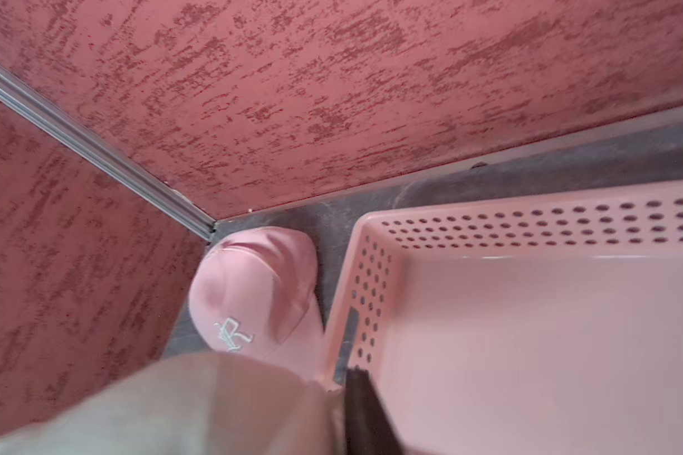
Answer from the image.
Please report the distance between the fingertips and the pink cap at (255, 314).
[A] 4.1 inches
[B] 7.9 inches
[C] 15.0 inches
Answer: C
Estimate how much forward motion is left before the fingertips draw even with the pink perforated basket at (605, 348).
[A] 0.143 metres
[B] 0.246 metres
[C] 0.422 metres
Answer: A
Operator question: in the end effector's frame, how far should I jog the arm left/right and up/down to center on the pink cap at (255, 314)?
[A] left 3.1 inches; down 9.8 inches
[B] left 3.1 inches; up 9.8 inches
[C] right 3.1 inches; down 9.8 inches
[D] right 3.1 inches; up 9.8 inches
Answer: A
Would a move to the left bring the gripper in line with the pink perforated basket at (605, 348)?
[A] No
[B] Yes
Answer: A
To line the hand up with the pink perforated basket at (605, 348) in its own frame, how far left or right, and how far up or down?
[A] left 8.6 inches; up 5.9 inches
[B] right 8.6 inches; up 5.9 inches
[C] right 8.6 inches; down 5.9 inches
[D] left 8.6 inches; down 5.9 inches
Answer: C
